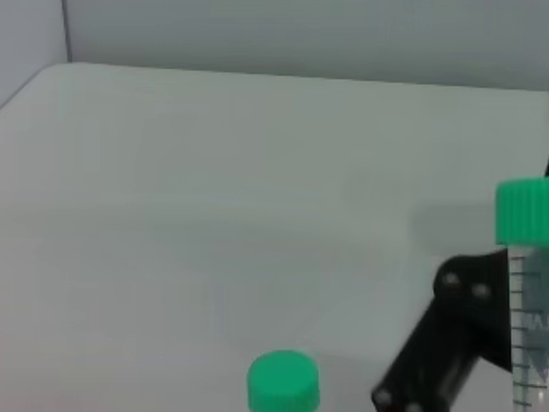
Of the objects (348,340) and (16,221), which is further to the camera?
(16,221)

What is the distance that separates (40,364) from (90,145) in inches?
9.18

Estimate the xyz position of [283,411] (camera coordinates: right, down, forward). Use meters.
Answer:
(0.002, 0.057, 0.297)

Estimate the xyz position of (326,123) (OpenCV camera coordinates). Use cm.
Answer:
(3.6, -5.7, 72.3)

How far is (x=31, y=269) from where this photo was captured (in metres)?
0.555

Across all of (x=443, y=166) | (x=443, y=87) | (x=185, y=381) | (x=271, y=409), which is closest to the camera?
(x=271, y=409)

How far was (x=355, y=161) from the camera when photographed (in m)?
0.671

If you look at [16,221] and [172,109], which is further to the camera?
[172,109]

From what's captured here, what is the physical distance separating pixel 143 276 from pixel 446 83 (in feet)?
1.136

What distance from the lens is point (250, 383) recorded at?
0.302m

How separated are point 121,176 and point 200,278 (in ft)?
0.420

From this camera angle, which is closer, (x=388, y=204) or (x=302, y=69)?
(x=388, y=204)

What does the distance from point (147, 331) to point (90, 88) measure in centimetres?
31.1

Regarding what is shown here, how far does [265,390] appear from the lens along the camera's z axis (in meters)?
0.298

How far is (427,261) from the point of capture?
56.1 cm

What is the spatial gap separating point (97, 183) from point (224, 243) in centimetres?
10.8

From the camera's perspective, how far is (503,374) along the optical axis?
0.476 metres

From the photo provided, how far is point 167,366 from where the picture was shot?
48.5 centimetres

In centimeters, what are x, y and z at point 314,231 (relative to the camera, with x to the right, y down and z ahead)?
(2.2, 1.5, 59.1)

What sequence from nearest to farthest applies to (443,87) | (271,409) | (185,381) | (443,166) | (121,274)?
(271,409), (185,381), (121,274), (443,166), (443,87)

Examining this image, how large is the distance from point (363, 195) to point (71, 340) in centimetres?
20.7

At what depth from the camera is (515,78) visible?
78.8 centimetres

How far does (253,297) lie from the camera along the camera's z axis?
0.533m
